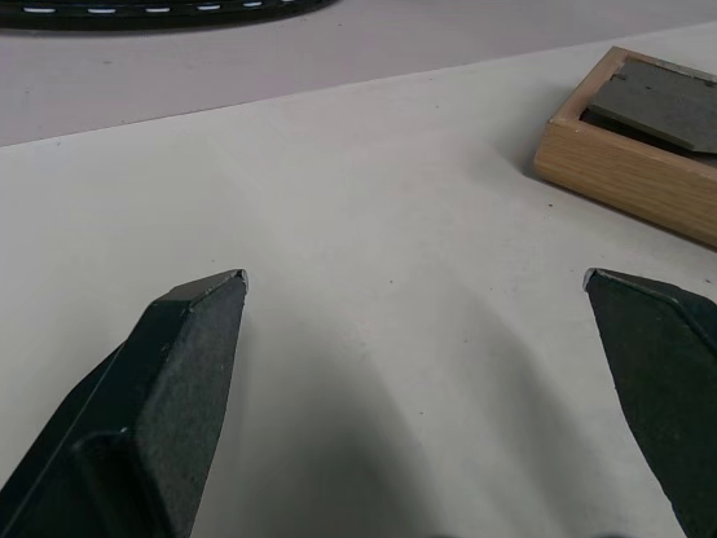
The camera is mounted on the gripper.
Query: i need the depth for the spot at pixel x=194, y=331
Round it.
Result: 8 cm
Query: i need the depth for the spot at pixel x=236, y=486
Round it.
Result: 10 cm
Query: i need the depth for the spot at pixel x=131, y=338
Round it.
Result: 7 cm
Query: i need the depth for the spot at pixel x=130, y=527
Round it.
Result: 7 cm
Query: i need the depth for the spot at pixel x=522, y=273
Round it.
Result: 15 cm
